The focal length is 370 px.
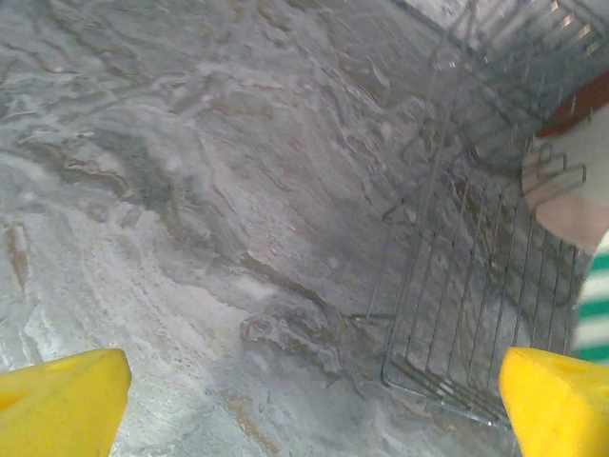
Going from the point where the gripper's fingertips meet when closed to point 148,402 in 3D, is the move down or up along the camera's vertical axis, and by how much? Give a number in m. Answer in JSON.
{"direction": "down", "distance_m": 0.101}

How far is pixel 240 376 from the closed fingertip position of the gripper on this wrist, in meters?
0.251

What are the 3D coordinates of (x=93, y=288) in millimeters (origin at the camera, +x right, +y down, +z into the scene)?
(-172, 48, 295)

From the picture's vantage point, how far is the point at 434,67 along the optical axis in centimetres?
47.9

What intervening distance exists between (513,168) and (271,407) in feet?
1.375

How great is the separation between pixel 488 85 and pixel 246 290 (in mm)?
431

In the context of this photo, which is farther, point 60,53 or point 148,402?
point 60,53

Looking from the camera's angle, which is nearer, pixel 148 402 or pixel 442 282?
pixel 148 402

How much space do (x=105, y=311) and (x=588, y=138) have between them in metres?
0.531

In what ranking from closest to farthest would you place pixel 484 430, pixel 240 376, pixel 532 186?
pixel 240 376 < pixel 484 430 < pixel 532 186

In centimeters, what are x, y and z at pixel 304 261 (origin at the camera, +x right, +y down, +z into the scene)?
(-0.5, 3.1, 36.2)

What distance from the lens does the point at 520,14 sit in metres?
0.461

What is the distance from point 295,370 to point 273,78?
29.3cm

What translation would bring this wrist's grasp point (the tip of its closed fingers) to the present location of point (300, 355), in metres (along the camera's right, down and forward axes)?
(-0.009, 0.080, 0.248)

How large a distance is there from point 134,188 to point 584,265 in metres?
0.559

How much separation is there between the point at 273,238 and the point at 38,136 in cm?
21.4

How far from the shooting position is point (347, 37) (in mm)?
440

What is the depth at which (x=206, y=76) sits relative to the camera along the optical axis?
367 millimetres

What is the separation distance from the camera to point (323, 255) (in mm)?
370

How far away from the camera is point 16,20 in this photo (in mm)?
318

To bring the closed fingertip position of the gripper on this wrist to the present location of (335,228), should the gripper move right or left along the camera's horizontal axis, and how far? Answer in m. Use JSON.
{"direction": "right", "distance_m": 0.025}

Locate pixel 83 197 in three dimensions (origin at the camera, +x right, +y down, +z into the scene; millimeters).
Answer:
(-187, -26, 306)

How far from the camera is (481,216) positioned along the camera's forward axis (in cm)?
45.3

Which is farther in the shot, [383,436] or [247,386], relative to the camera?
[383,436]

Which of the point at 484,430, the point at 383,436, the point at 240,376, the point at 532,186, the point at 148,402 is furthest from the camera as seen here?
the point at 532,186

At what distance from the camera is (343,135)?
16.08 inches

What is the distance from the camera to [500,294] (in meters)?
0.438
